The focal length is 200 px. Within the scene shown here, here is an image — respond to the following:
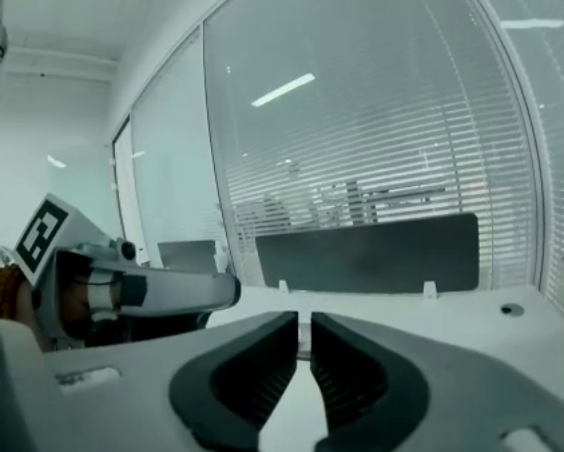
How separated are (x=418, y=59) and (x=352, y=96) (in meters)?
0.26

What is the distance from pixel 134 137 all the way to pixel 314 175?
1920 mm

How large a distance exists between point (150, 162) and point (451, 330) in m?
1.96

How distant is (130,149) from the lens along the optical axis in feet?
5.71

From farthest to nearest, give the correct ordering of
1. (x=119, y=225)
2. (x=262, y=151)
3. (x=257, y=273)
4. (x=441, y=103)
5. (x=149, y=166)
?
(x=119, y=225)
(x=149, y=166)
(x=257, y=273)
(x=262, y=151)
(x=441, y=103)

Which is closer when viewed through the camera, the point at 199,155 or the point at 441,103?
the point at 441,103

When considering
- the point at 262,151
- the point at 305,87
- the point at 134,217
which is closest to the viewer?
the point at 305,87

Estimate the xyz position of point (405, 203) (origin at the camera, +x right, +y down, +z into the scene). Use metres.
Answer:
(0.384, -0.065, 0.558)

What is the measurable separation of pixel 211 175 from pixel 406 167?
0.89 m

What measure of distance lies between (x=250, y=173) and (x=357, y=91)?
21.40 inches

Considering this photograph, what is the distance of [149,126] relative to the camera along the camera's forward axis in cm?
141.3

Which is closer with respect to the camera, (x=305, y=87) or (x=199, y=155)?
(x=305, y=87)

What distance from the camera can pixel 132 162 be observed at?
66.55 inches

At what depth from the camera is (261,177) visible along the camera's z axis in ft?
2.77

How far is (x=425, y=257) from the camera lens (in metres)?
0.51

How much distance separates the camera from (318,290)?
749mm

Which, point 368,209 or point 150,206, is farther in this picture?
point 150,206

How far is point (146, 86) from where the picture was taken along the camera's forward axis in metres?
1.37

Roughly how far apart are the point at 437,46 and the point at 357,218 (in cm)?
63.7

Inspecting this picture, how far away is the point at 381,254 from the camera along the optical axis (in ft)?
1.92

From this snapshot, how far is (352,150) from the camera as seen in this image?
0.62 m

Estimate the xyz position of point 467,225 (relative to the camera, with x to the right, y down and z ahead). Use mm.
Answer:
(503, 7, 424)

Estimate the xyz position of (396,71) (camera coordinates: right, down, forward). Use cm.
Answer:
(35.4, -48.9, 47.5)
